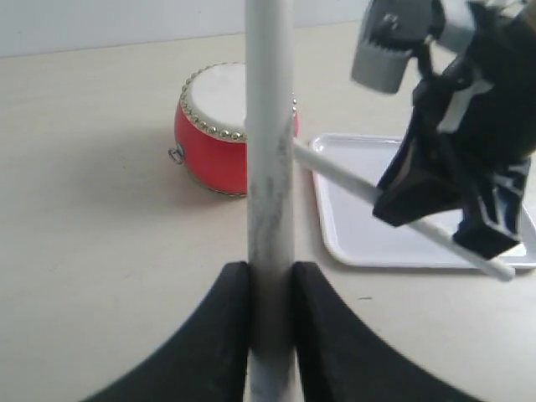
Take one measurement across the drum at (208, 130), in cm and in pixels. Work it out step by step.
Real span ≈ 13.1 cm
Opposite edges: (208, 67), (208, 188)
Span in the image = 188 - 67 = 121 px
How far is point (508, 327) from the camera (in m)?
0.41
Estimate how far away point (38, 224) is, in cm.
42.7
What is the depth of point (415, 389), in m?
0.06
